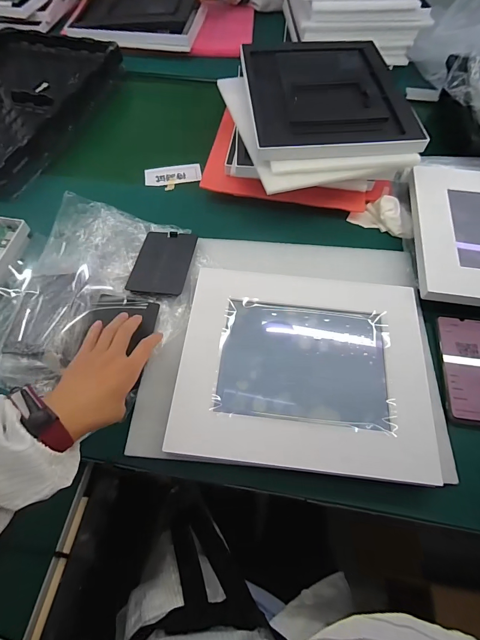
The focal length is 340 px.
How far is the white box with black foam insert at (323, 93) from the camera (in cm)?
54.8
